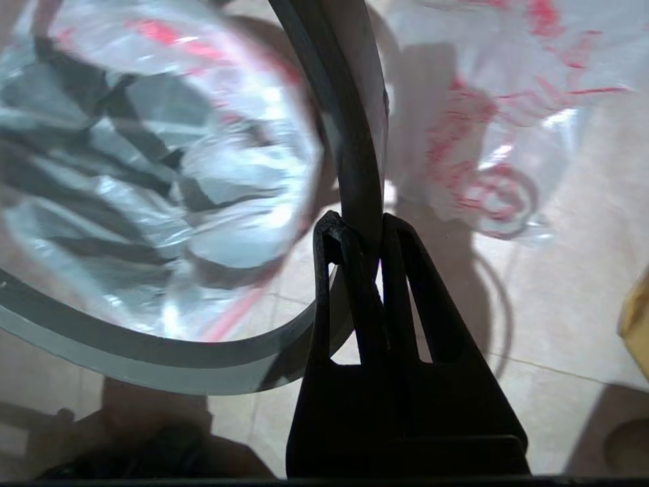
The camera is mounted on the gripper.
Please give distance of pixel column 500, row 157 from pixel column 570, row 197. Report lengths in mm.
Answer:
Approximately 156 mm.
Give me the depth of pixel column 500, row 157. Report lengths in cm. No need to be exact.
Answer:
Approximately 43 cm.
